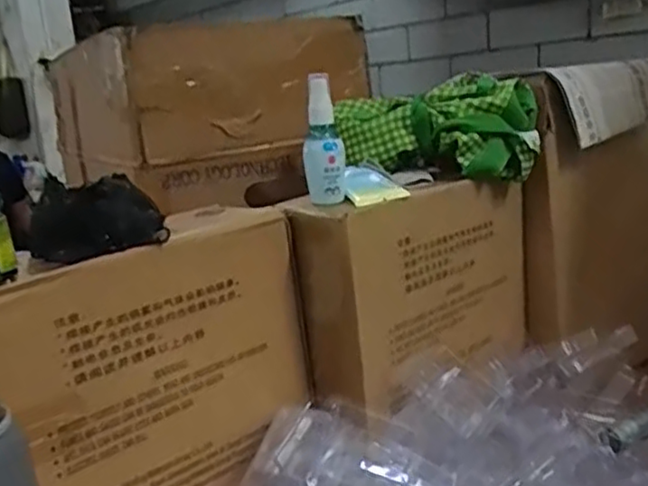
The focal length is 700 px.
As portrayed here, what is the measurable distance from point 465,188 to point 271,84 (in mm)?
259

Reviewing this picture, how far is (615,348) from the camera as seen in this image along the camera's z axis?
65.3cm

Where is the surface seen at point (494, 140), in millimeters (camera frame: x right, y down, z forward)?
(176, -106, 708)

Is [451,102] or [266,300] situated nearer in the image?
[266,300]

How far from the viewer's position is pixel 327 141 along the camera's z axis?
648 mm

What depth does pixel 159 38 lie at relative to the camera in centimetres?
79.6

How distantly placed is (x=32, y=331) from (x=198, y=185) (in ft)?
1.158

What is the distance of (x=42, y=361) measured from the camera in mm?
510

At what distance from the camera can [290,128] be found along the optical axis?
86.0cm

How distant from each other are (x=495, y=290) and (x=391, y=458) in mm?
241

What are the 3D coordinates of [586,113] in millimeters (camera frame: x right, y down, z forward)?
(289, -143, 754)

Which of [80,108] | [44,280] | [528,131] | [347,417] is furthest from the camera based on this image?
[80,108]

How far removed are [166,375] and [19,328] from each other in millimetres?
128

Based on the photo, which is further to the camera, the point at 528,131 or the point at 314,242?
the point at 528,131

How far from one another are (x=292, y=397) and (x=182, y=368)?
0.119 m

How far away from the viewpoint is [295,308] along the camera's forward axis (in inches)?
25.99

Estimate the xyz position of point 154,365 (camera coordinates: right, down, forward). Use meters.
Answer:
(-0.137, 0.100, 0.573)

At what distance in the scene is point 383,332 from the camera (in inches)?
25.91

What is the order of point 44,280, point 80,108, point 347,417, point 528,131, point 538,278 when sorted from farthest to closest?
1. point 80,108
2. point 538,278
3. point 528,131
4. point 347,417
5. point 44,280

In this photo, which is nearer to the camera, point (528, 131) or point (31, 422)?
point (31, 422)

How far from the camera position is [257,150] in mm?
849

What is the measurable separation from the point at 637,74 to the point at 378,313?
18.04 inches

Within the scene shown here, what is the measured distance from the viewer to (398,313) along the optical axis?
66.9 centimetres
